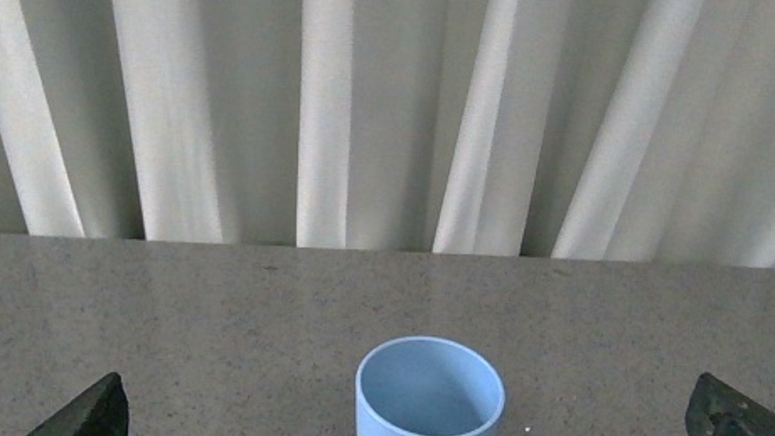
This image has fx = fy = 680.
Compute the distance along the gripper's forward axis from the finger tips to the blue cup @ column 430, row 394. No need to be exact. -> 23 centimeters
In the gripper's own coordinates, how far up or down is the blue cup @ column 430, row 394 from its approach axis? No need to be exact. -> down 20 centimeters
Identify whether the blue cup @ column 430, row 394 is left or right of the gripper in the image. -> right
